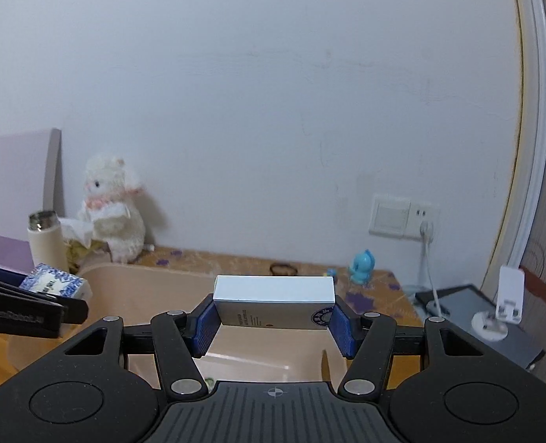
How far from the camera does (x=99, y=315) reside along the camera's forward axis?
31.9cm

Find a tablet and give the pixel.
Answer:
[463, 306]

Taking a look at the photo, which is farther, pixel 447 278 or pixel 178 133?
pixel 447 278

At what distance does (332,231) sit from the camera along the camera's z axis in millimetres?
636

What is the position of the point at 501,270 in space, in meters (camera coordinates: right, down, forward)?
(0.463, 0.095, 0.455)

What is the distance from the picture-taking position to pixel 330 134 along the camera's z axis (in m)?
0.571

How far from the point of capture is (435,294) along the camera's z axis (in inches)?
21.61

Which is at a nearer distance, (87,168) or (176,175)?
(87,168)

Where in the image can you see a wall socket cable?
[427, 264]

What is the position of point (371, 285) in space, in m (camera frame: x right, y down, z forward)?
(0.205, 0.132, 0.576)

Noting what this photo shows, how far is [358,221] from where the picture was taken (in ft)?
2.058

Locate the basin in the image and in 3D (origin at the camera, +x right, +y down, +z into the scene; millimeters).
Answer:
(139, 284), at (-165, 76, 330)

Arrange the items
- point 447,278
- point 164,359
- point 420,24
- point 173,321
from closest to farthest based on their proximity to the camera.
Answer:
point 164,359 → point 173,321 → point 420,24 → point 447,278

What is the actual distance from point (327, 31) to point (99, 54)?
516mm

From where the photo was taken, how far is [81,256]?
1.456 ft

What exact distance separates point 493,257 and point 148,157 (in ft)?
3.001

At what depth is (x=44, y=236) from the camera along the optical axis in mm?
352

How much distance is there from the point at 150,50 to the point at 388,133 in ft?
1.779

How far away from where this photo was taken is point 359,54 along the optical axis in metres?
0.514

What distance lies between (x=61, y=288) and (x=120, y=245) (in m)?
0.394
